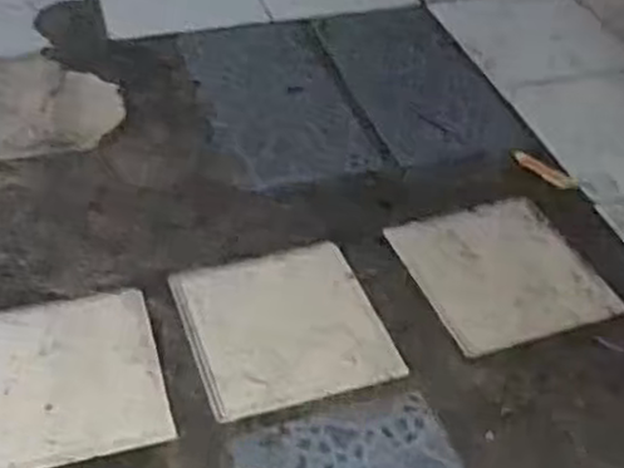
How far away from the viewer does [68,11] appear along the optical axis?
2130mm

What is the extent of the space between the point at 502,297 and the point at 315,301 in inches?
12.59

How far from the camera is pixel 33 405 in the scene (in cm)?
125.5

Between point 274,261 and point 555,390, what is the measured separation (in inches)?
19.61

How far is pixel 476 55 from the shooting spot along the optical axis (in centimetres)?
207.4

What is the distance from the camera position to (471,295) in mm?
1485

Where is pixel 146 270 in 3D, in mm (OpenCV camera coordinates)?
(-284, 62, 1470)

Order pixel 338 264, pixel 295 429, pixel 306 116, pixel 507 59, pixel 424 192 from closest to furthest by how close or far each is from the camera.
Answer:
1. pixel 295 429
2. pixel 338 264
3. pixel 424 192
4. pixel 306 116
5. pixel 507 59

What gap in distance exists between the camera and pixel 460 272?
152.6cm

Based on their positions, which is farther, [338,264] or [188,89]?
[188,89]

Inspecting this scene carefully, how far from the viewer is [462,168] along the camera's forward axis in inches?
67.73

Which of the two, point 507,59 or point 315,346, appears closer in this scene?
point 315,346

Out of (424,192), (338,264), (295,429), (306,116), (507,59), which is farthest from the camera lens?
(507,59)

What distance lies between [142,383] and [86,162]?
1.916 ft

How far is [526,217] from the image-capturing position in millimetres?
1636

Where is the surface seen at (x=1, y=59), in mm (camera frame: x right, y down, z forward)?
(-721, -405, 1952)

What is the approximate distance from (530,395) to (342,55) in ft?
3.19

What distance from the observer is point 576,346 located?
55.37 inches

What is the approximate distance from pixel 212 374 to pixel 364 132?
2.211 feet

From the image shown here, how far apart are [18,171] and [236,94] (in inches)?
19.58

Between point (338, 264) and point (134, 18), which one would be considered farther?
point (134, 18)

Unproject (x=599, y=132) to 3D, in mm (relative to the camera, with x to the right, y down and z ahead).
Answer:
(616, -220, 1882)

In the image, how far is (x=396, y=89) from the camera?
190.6 centimetres
